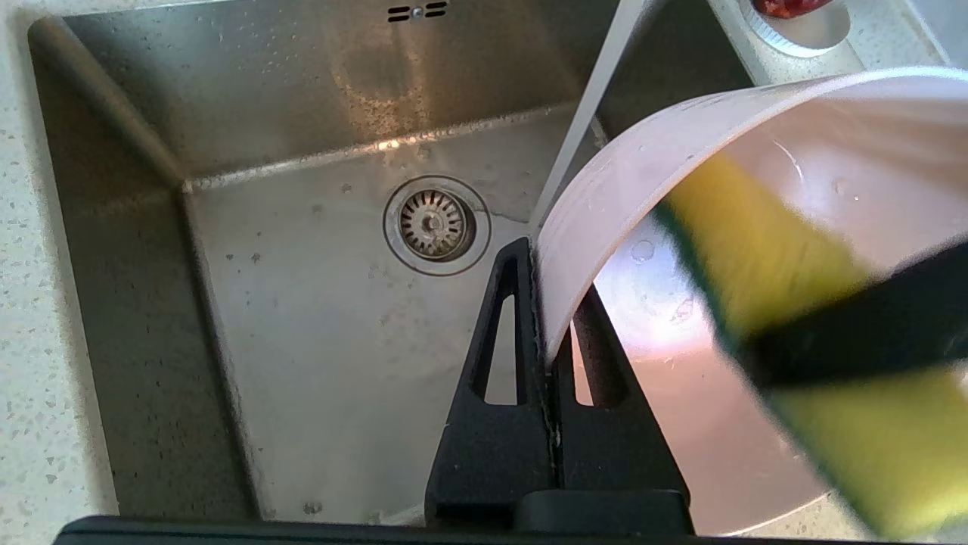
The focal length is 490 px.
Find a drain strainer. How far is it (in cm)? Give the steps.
Pixel: (435, 216)
Edges: (384, 225), (490, 225)
Apparent span = 490 - 384 = 106 px
Actual span: about 11.5 cm
Depth = focal length * actual span / apparent span = 490 * 11.5 / 106 = 53.2 cm
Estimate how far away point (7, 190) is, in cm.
24.8
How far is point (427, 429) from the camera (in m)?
0.471
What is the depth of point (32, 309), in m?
0.234
